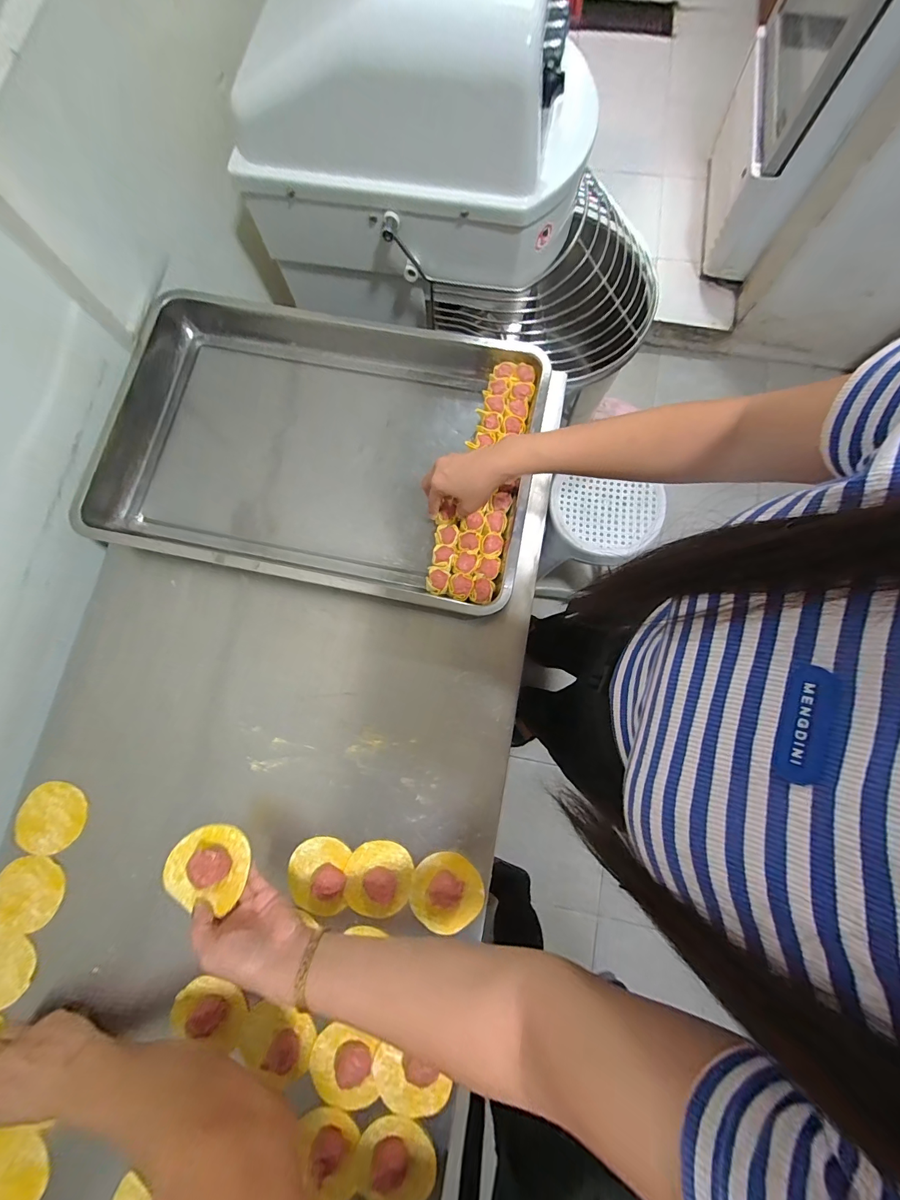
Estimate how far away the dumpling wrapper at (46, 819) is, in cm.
48.7
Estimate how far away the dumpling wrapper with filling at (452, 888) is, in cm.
45.8
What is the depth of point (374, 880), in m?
0.452
